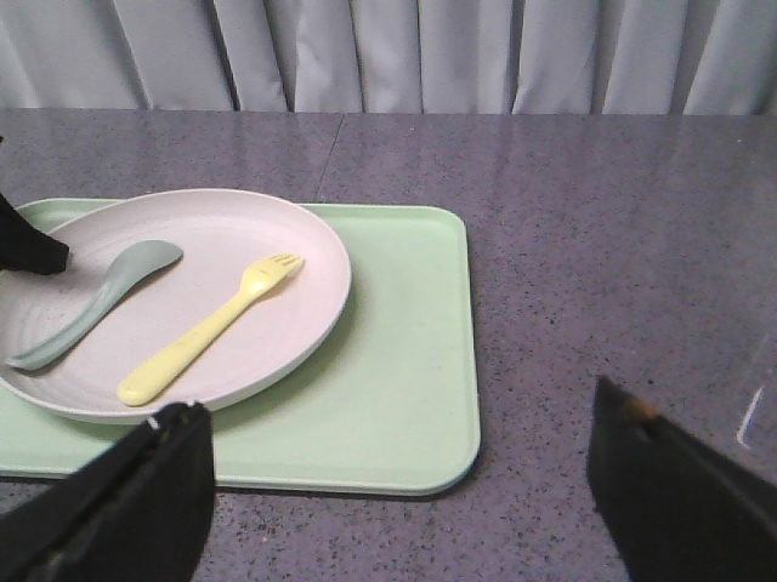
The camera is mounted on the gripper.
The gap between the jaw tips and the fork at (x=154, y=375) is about 279 millimetres.
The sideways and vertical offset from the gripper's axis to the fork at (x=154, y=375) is 141 millimetres left and 109 millimetres down.
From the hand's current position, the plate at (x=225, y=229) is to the left.
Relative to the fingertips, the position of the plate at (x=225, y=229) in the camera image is higher.
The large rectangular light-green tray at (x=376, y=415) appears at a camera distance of 333 millimetres.
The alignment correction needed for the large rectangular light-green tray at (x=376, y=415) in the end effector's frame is 9 millimetres left and 118 millimetres down.
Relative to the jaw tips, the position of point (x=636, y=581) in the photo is lower.
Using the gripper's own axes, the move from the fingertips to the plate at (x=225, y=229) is 131 millimetres left, 59 millimetres down and 354 millimetres forward.
